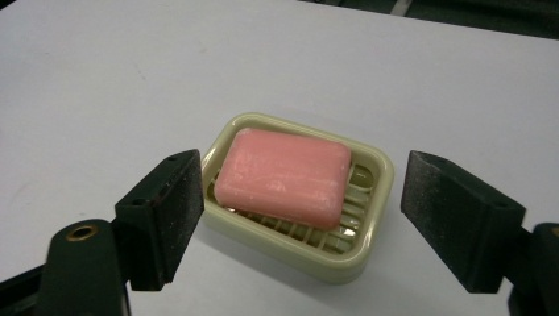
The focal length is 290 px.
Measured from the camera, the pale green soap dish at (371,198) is 177 millimetres away.
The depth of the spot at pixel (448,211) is 80 millimetres.
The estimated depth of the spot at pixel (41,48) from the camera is 358 millimetres.
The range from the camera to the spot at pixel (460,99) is 243 millimetres.
